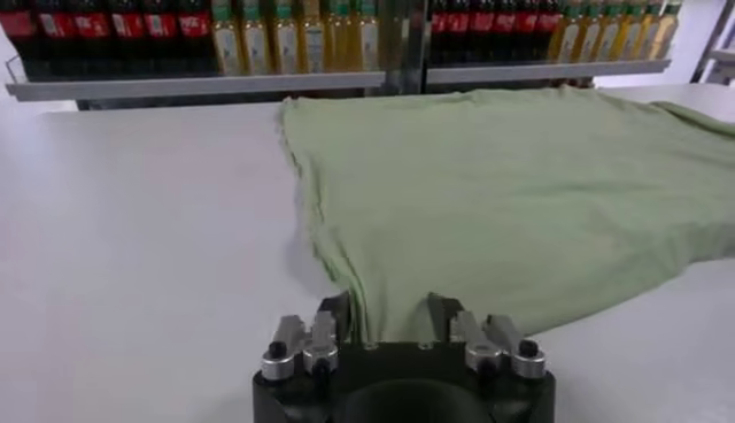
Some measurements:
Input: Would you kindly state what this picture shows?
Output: The picture shows a gripper positioned at the edge of a green cloth on a white surface, with shelves of bottles behind it.
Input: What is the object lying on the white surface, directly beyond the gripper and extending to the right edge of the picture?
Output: It is a piece of light green fabric.
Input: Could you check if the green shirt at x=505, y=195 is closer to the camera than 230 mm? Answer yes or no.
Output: no
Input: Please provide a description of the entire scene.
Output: A light green piece of fabric lies spread across a white surface, with a black and metallic gripper at the bottom of the view. In the background, shelves hold rows of bottles, some dark with red labels and others containing a yellowish liquid.
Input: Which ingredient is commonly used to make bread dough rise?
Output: Yeast
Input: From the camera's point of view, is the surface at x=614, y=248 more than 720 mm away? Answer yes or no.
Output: no
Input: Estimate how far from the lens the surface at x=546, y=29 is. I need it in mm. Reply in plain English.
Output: The surface at x=546, y=29 appears at a camera distance of 1100 mm.
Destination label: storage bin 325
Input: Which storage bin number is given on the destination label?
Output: Storage bin 325
